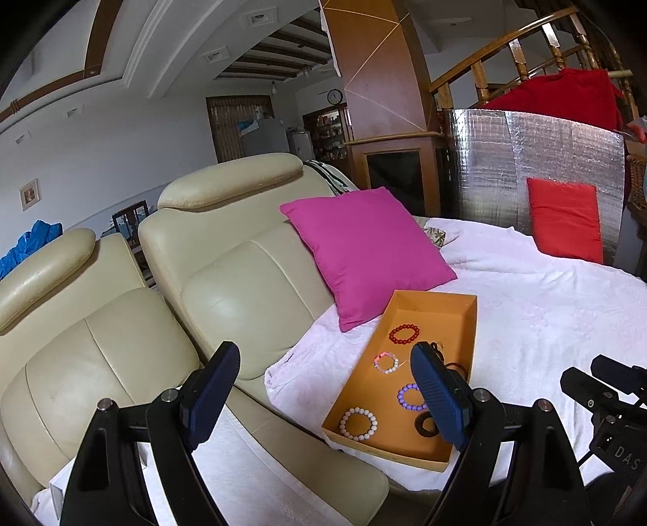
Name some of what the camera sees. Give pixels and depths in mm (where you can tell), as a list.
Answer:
- sofa (227,283): 550 mm
- white bead bracelet (358,422)

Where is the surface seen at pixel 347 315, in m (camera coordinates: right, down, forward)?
(0.057, 0.090, 0.586)

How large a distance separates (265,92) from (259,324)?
217.26 inches

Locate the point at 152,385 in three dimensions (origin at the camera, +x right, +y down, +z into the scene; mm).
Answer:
(-402, 252, 443)

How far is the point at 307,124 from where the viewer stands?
16.254 ft

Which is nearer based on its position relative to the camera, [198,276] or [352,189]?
[198,276]

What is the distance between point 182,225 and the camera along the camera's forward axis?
1.909 ft

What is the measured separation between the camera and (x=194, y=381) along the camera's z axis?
0.082 m

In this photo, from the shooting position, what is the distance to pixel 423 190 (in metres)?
1.016

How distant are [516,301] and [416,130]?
0.802 m

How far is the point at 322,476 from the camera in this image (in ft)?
0.966

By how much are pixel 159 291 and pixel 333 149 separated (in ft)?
16.857

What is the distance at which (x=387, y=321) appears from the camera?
1.744ft

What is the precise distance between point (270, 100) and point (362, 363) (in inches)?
222.40

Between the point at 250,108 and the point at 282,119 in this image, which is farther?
the point at 282,119

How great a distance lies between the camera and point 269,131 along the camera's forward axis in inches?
149.60

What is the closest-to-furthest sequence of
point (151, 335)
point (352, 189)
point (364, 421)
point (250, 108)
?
point (364, 421)
point (151, 335)
point (352, 189)
point (250, 108)

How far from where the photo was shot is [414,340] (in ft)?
1.608
